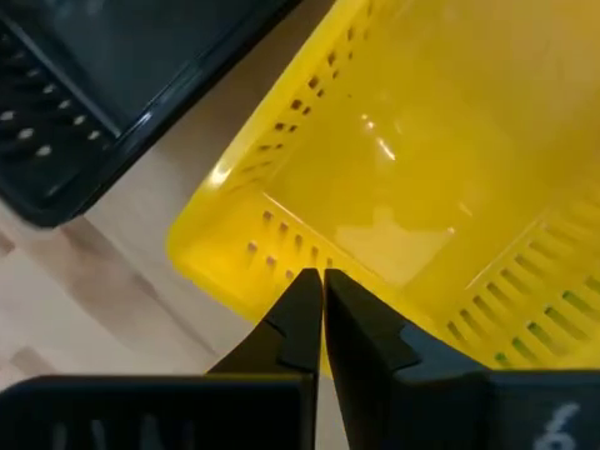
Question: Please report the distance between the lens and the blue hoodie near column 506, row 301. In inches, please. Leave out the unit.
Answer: not visible

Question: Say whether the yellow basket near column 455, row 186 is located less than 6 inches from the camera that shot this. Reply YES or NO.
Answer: NO

